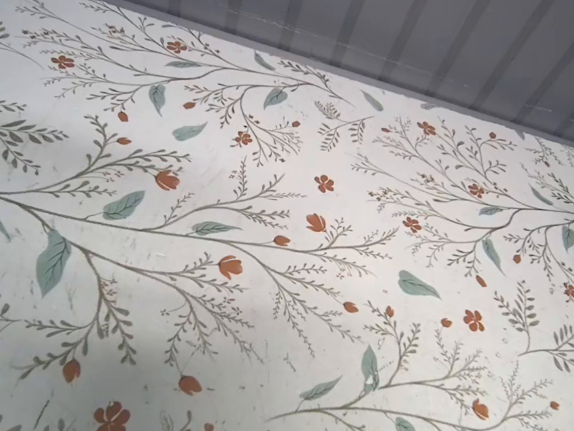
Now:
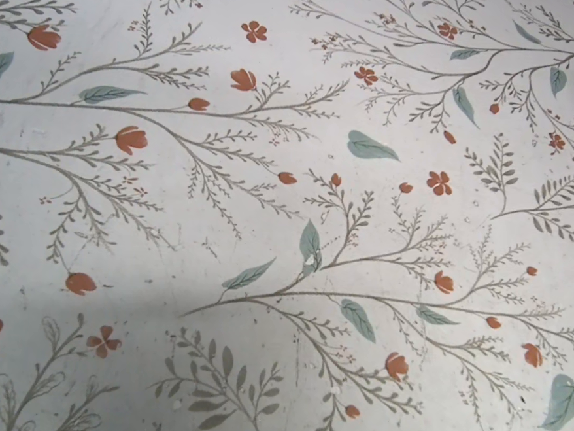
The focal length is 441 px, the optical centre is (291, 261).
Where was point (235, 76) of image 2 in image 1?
[309, 219]
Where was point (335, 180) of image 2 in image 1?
[388, 311]
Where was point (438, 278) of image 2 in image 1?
[476, 405]
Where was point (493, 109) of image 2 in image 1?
[516, 259]
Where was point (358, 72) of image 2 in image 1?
[405, 221]
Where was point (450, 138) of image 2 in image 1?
[481, 282]
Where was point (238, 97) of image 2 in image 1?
[312, 237]
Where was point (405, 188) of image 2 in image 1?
[446, 322]
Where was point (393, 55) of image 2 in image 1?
[433, 209]
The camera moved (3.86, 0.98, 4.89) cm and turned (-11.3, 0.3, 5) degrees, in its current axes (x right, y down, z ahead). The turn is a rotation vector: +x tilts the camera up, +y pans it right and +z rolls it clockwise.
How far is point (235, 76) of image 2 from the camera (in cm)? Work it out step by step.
Same point in image 1: (309, 219)
Lens distortion: small, but non-square pixels can throw off triangulation
Estimated depth ≈ 25.3 cm
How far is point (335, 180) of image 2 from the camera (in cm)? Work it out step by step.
Same point in image 1: (388, 311)
Lens distortion: small
With the camera's turn undone = (388, 311) rotated by (11.3, -0.3, -5) degrees = (386, 215)
Disparity in x = 386 - 335 = 51 px
Pixels from centre = 386 - 291 = 95 px
Depth = (focal length × move right - pixels from centre × move ahead) / disparity = (441 × 3.86 - 95 × 4.89) / 51 = (1702.26 - 464.55) / 51 = 1237.71 / 51 = 24.3 cm
